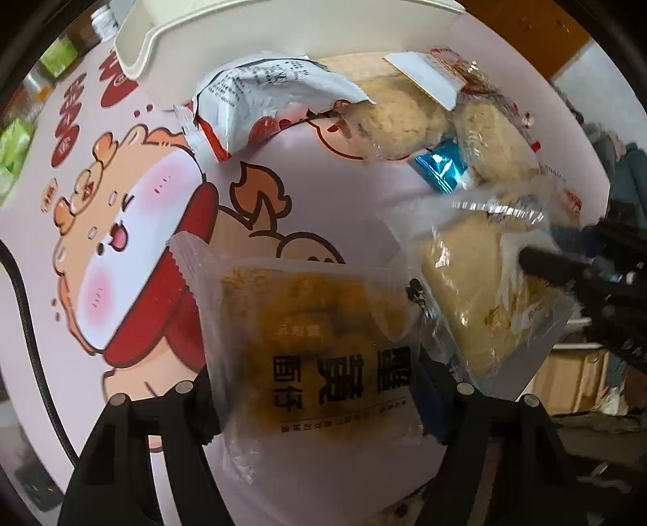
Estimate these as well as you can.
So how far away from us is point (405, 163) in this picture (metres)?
The distance between the camera and point (405, 163) comes out to 0.15 m.

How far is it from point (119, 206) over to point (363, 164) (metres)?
The straight-line distance between point (119, 206) and point (363, 164) is 0.17 m.

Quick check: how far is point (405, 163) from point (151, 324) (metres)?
The segment joining point (405, 163) and point (151, 324) has a length of 0.19 m.

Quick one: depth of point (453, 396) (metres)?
The camera is separated from point (453, 396) by 0.07 m.

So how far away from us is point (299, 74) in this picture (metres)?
The camera sees point (299, 74) at a depth of 0.10 m.

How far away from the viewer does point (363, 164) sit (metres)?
The estimated depth of point (363, 164) from the camera is 0.15 m.

